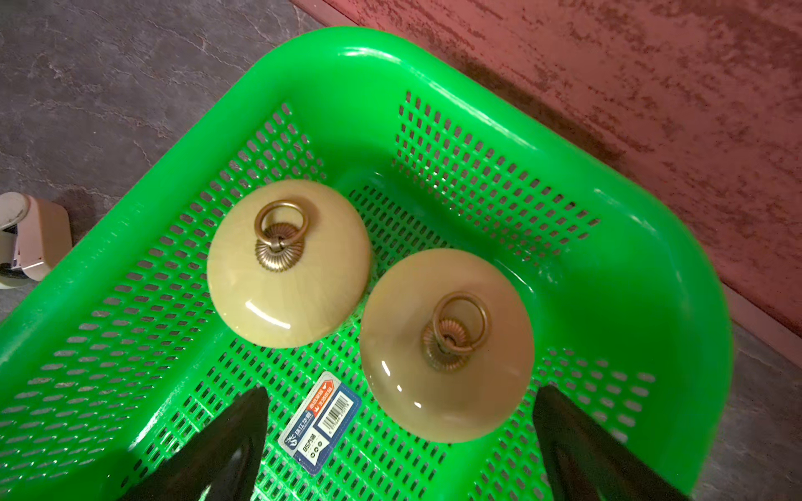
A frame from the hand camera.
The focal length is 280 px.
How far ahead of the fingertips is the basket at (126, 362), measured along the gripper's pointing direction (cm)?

5.9 cm

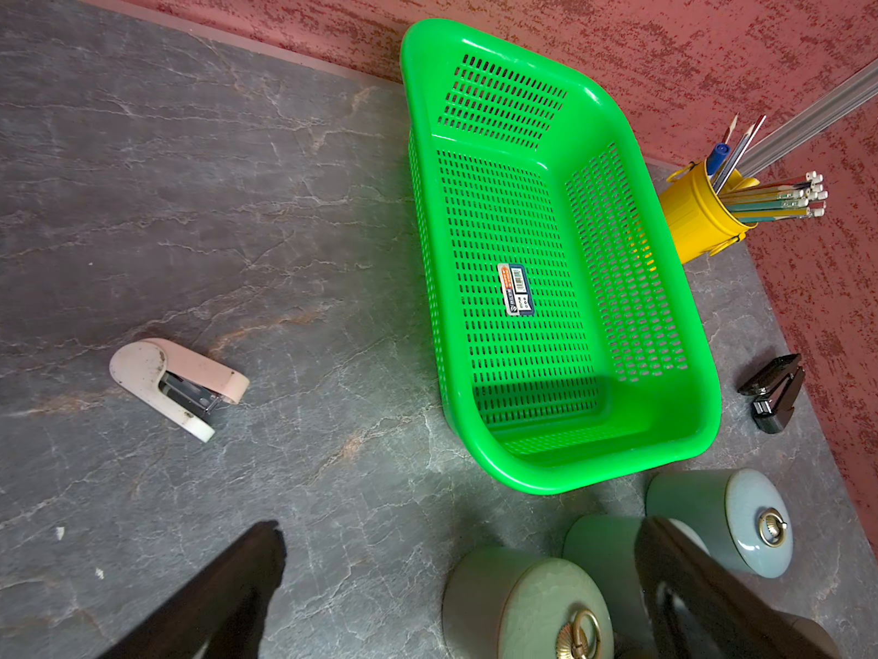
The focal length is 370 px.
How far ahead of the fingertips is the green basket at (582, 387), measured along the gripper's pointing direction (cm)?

25.6 cm

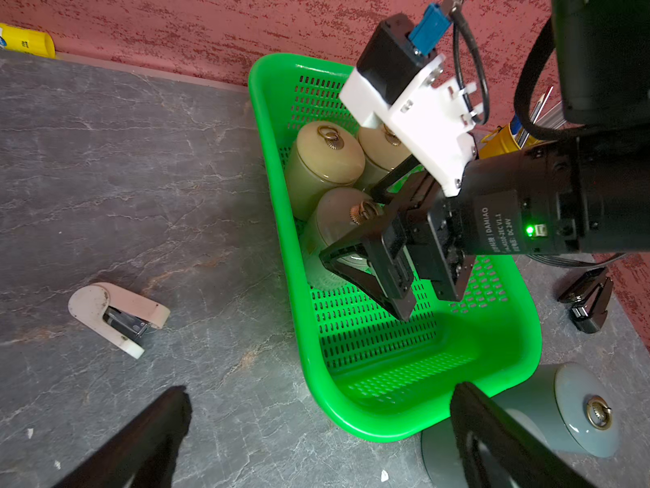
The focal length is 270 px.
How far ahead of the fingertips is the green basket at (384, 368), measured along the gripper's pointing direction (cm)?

14.9 cm

